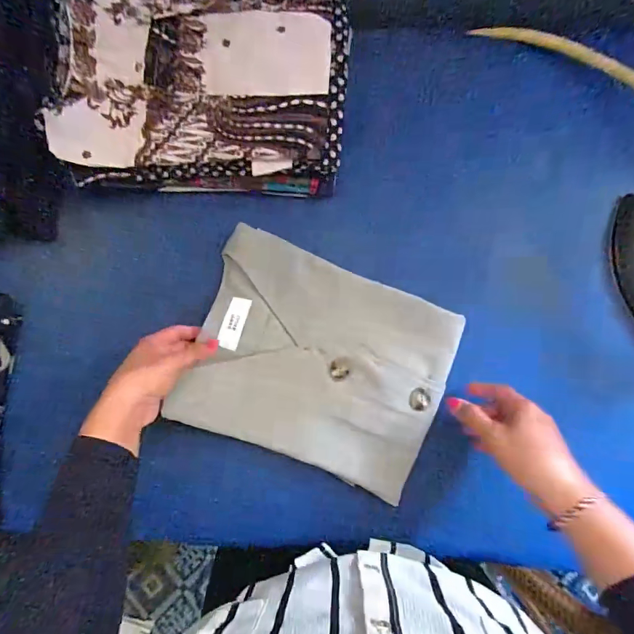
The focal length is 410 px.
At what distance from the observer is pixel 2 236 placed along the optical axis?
1.394ft

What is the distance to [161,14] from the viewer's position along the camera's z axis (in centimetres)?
46.2

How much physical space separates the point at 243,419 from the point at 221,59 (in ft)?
1.296

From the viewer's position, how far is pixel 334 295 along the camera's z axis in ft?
1.572

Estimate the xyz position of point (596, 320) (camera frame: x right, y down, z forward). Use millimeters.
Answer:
(345, 6, 523)

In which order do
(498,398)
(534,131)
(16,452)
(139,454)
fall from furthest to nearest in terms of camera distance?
(534,131)
(16,452)
(498,398)
(139,454)

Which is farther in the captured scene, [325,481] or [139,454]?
[325,481]

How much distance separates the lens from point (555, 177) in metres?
0.531

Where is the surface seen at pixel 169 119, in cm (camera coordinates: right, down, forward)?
(-16.6, -22.0, 45.4)

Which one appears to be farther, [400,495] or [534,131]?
[534,131]

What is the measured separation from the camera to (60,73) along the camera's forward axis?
44.9 cm

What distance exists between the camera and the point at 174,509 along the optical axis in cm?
39.5

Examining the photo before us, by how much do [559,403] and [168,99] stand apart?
63.9cm

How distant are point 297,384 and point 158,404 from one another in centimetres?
15.2

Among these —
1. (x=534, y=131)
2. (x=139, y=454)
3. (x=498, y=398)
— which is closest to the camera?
(x=139, y=454)

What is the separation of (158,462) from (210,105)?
15.17 inches

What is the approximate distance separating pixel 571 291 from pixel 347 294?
291mm

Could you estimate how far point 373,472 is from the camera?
45.6cm

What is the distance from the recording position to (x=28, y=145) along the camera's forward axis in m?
0.431

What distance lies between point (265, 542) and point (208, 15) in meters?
0.576

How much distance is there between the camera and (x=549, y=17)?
708mm

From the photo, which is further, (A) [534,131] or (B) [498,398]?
(A) [534,131]

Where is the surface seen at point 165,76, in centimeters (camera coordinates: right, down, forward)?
(-17.0, -26.6, 45.3)
